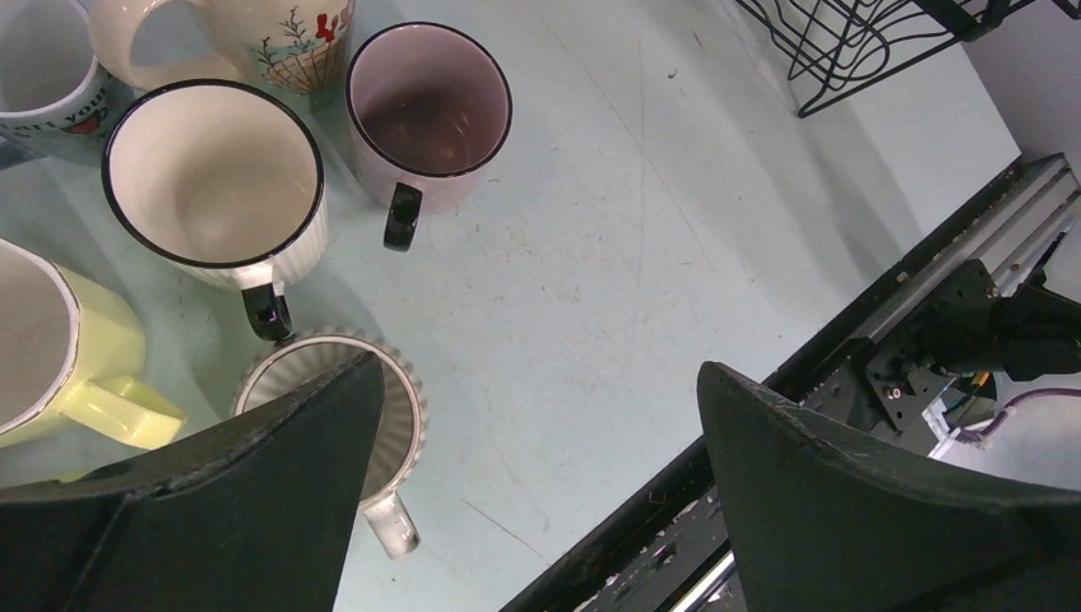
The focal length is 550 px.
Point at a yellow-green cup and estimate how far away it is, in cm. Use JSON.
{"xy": [73, 343], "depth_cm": 20.4}
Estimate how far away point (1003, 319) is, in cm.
42.5
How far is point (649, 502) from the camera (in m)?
0.400
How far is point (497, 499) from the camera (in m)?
0.360
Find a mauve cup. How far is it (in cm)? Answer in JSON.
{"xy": [430, 89], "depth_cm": 34.7}
